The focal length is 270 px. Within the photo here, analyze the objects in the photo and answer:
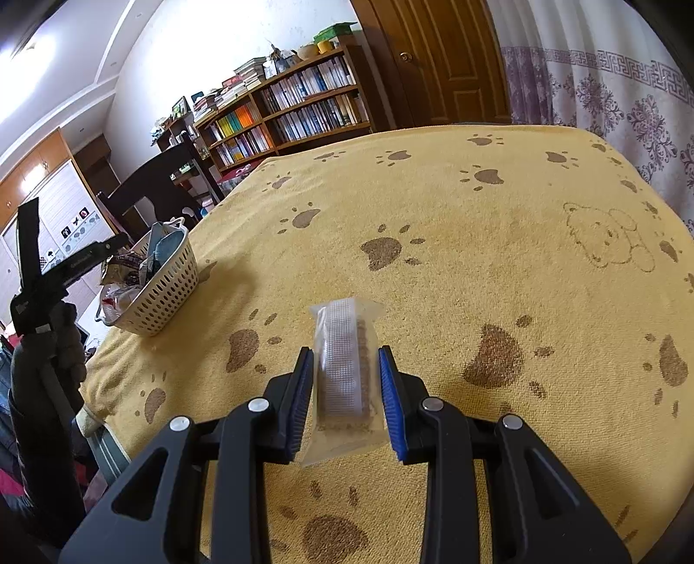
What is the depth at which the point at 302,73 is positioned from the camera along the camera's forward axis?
51.19 inches

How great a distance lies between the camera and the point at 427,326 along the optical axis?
179 mm

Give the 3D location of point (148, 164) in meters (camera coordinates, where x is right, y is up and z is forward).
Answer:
(-0.657, 0.407, 0.646)

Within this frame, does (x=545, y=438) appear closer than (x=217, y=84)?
Yes

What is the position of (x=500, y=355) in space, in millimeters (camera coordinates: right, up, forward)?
(98, -44, 144)

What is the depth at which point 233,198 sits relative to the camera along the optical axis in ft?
1.58

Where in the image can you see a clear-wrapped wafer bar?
[345,368]

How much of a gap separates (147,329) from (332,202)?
11.49 inches

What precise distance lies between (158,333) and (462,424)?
34.5 cm

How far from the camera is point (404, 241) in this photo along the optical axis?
0.25m

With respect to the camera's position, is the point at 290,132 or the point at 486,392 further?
the point at 290,132

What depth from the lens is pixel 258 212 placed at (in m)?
0.41

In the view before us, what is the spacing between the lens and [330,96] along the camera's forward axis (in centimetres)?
137.5

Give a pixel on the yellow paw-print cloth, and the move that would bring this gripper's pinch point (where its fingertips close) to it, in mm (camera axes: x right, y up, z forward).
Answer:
(499, 260), offset (126, 57, 63)

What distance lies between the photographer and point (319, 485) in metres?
0.13

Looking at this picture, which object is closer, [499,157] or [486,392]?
[486,392]

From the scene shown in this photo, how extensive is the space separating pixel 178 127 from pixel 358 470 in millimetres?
3265

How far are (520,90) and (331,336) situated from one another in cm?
143.0

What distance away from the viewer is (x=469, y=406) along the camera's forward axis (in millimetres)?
132
